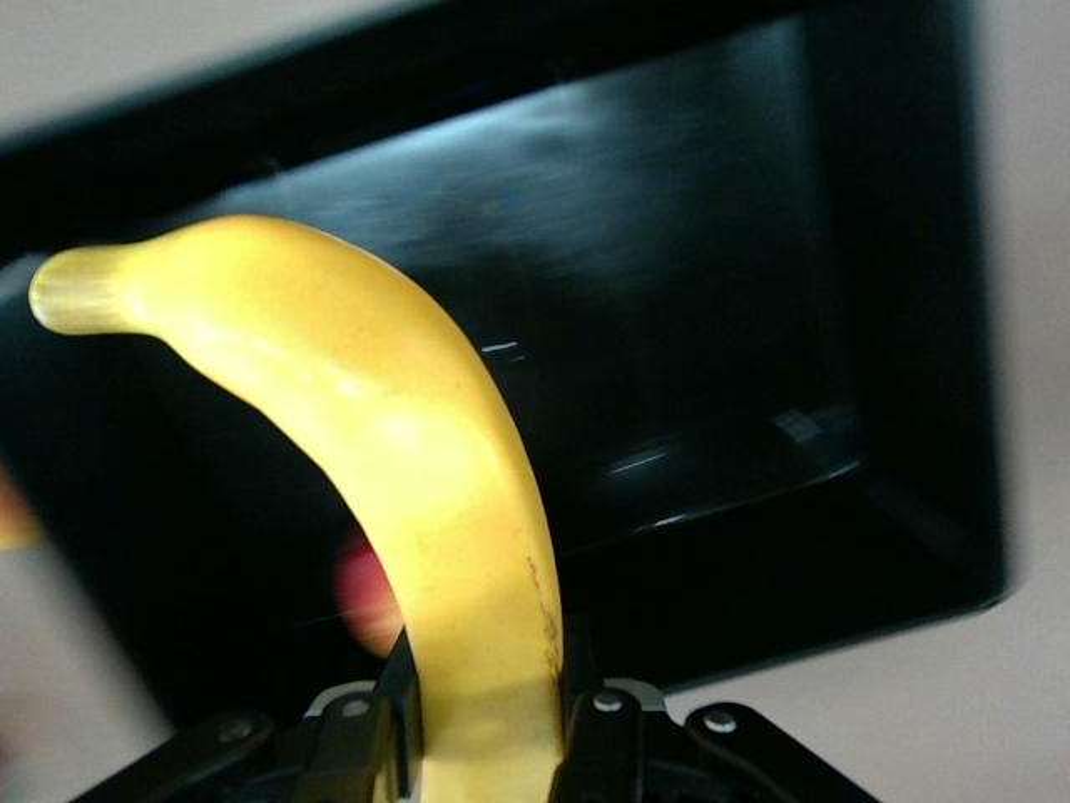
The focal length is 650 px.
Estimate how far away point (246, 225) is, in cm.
11.7
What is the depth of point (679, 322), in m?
0.296
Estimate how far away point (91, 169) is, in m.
0.207
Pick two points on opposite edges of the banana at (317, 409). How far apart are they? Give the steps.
True size: about 11.7 cm
Edge pixels: (175, 231), (559, 712)
Size in pixels = sqrt((559 - 175)^2 + (712 - 231)^2) = 615 px
